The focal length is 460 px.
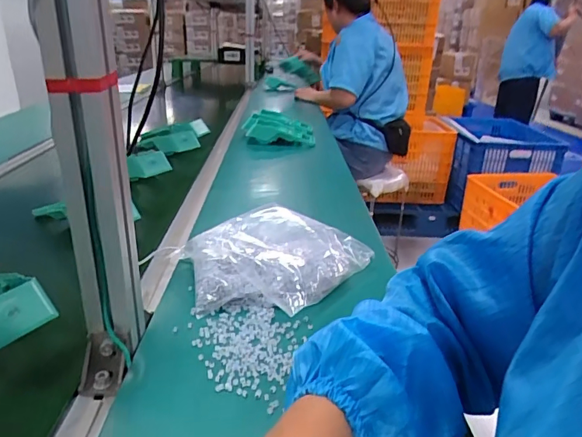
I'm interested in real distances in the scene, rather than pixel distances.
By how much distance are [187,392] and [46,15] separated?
1.034 ft

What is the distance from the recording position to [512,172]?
2.219 metres

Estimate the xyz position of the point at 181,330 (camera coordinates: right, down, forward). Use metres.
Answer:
(-0.116, 0.119, 0.484)

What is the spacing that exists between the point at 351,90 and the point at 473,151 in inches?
32.11

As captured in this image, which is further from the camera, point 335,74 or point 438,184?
point 438,184

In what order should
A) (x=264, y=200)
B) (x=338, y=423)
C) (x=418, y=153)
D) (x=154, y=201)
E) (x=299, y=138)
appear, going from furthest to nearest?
(x=418, y=153) → (x=264, y=200) → (x=299, y=138) → (x=154, y=201) → (x=338, y=423)

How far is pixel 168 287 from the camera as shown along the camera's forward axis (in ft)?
1.838

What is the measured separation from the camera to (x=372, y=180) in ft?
6.572

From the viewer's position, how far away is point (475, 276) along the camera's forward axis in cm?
32.4

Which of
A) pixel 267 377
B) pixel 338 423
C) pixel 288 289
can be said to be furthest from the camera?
pixel 288 289

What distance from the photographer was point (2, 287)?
20.11 inches

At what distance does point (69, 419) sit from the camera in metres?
0.383

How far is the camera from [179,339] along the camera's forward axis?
0.474m

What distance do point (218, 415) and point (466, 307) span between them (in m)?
0.221

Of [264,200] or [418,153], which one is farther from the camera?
[418,153]

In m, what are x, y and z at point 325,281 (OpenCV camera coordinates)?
(0.041, 0.075, 0.549)

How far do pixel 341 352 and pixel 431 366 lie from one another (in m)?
0.061

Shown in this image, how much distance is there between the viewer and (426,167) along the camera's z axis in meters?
2.463

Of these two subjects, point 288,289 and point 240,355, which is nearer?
point 240,355

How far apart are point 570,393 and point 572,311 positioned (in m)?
0.058

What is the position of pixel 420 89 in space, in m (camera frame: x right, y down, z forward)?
(0.757, -0.755, 2.686)

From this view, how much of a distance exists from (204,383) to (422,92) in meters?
2.637

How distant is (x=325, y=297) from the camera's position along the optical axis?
541 millimetres
